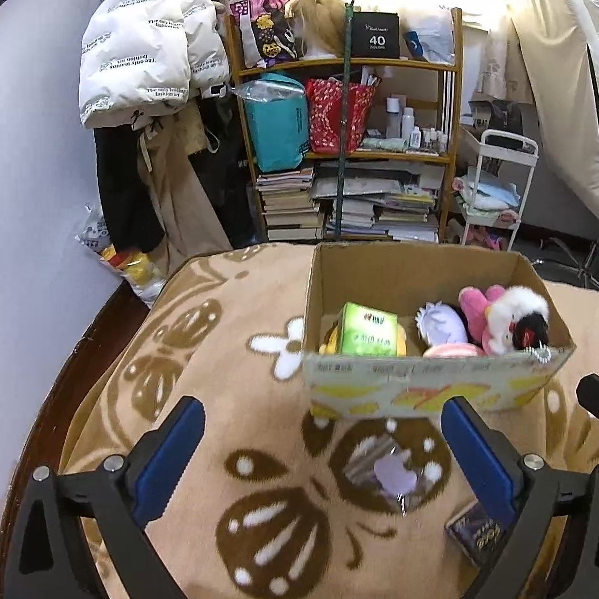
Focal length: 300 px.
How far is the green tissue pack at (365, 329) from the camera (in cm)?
26.9
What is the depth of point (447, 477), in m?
0.235
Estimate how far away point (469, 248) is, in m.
0.291
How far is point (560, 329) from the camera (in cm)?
21.5
